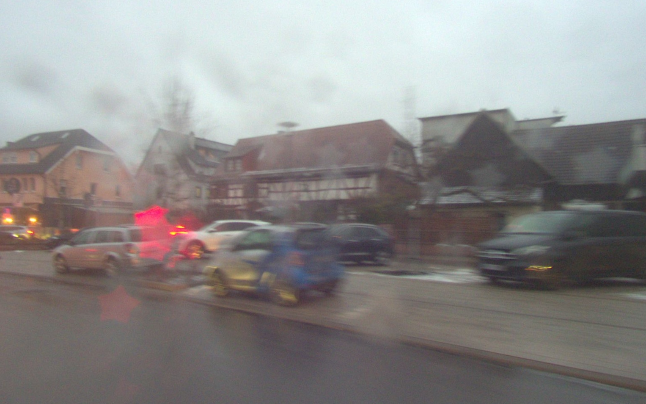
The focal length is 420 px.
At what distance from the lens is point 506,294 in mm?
9003

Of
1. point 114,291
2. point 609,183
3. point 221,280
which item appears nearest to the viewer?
point 221,280

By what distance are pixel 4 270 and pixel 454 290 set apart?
1478 cm

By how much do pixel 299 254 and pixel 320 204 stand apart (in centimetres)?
2020

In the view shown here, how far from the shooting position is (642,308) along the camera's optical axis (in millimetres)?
7037

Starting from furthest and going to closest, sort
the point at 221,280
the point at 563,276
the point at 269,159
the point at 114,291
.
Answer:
the point at 269,159 > the point at 114,291 > the point at 563,276 > the point at 221,280

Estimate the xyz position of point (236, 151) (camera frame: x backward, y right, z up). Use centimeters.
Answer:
(-4263, -877, 490)

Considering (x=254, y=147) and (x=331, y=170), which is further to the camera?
(x=254, y=147)

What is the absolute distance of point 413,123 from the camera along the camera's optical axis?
13.0 metres

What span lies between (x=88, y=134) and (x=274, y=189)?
2436 cm

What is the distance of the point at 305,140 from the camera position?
39.9m

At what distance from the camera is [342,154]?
117ft

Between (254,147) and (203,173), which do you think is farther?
(254,147)

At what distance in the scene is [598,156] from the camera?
3318 centimetres

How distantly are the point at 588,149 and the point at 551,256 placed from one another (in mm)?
29813

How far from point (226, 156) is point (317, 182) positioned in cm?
1151

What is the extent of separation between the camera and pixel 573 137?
1390 inches

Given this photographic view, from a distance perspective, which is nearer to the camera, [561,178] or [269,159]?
[561,178]

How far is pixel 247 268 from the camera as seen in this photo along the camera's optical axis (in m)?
8.39

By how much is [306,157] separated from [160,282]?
28.2 meters

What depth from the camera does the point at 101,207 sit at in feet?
152

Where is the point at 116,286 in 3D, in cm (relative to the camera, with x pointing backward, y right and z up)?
(-1056, -528, -210)

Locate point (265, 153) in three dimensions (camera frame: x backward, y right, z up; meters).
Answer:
(-41.34, -5.71, 4.58)
